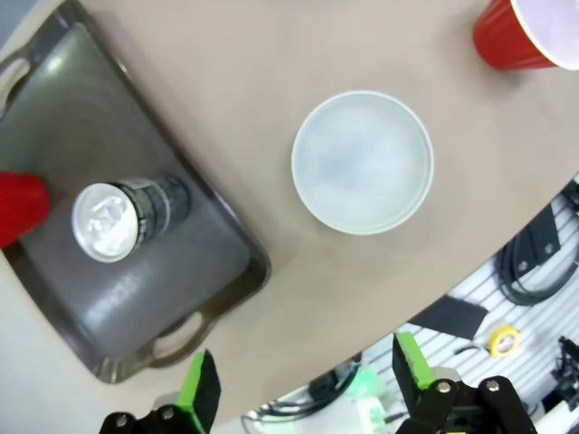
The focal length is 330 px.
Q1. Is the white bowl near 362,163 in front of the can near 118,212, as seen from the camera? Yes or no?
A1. no

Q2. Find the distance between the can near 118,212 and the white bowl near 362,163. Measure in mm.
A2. approx. 210 mm

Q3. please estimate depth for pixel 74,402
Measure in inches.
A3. approx. 14.3 in

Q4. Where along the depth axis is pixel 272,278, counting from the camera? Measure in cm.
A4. approx. 31.9 cm

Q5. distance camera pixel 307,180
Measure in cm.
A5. approx. 28.8 cm

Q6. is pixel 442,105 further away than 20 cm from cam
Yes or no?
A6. yes

